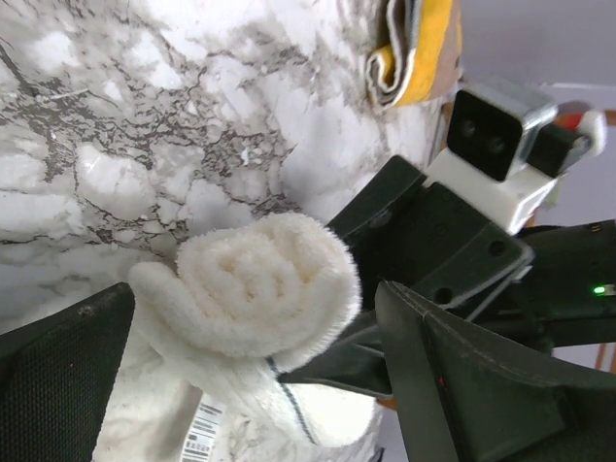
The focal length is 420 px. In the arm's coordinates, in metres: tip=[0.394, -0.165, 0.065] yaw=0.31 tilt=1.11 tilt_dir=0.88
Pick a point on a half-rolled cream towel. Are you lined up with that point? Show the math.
Half-rolled cream towel: at (240, 315)
Spot straight below the gripper: (192, 273)
Gap right in the picture ~ -0.001 m
Gap up in the picture ~ -0.011 m
Picture right, in the arm's axes = (cos(yaw), sin(yaw)) = (cos(0.31), sin(0.31)) = (0.952, 0.305)
Picture up, in the arm's axes = (-sin(yaw), cos(yaw)) = (-0.305, 0.952)
Move = gap right * picture right + gap up * picture up = -0.001 * (0.952, 0.305) + (-0.011) * (-0.305, 0.952) = (0.002, -0.011) m
Goal = tip + move = (0.394, -0.165) + (0.002, -0.011) = (0.396, -0.176) m
Distance to move = sqrt(0.002**2 + (-0.011)**2) = 0.011 m
Lined up (within 0.02 m)? 0.011 < 0.02, so yes
